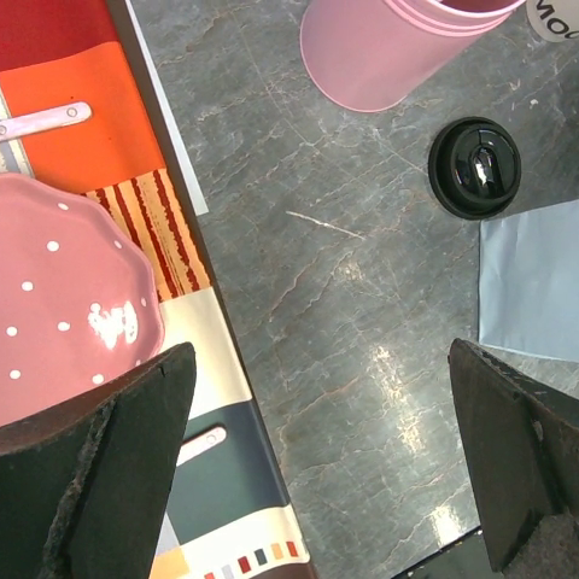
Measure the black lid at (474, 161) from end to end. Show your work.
Physical span ≈ 8.8 cm
Edge pixels: (474, 117), (474, 218)
Apparent span = 218 - 117 = 101 px
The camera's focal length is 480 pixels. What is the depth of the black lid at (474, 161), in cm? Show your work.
Distance from the camera = focal length · physical span / apparent span = 480 · 8.8 / 101 = 41.8 cm
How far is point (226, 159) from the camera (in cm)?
36.4
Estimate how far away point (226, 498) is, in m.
0.373
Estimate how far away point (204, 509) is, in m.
0.369
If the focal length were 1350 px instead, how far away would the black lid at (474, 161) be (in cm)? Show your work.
Distance from the camera = focal length · physical span / apparent span = 1350 · 8.8 / 101 = 117.6 cm
